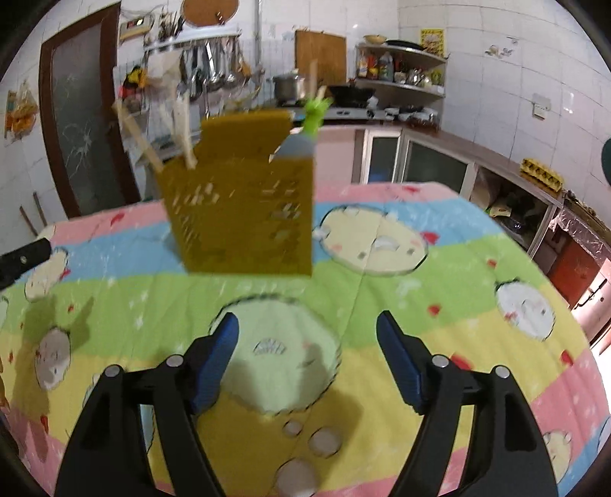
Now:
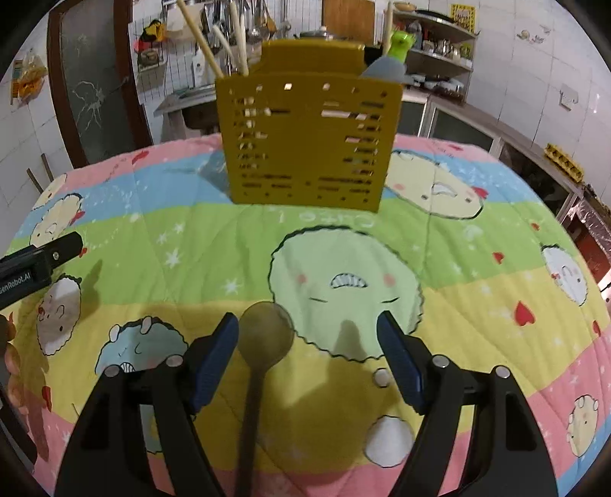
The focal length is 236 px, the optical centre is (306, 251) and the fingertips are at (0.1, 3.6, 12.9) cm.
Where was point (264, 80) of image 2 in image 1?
[194, 172]
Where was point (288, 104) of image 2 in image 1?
[216, 191]
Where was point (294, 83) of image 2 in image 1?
[217, 174]
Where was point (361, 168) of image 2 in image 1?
[286, 241]
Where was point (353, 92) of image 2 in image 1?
[270, 173]
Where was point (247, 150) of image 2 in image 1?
[189, 231]
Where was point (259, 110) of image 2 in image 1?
[193, 198]
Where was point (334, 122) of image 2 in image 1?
[256, 202]
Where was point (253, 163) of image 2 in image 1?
[196, 242]
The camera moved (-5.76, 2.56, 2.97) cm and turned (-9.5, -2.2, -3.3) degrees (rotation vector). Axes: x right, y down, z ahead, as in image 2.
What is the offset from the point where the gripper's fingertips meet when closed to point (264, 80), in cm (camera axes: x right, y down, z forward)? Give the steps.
Match in image 1: (194, 172)
Lens distortion: too large to triangulate
Estimated depth: about 14.4 cm
Right of the camera: about -3.2 cm
Down from the camera: about -13.1 cm
Offset = (right, down, depth) - fingertips = (-3.2, -13.1, 14.4) - (0.1, 3.6, 12.9) = (-3.3, -16.7, 1.5) cm
Would the fingertips close on that exact spot? no
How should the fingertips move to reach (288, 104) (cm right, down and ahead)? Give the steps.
Match in image 1: (216, 191)
Lens distortion: too large to triangulate
Estimated depth: about 15.9 cm
Right of the camera: about -1.4 cm
Down from the camera: about -11.5 cm
Offset = (right, down, depth) - fingertips = (-1.4, -11.5, 15.9) - (0.1, 3.6, 12.9) = (-1.5, -15.1, 3.0) cm
Would the fingertips close on that exact spot? no
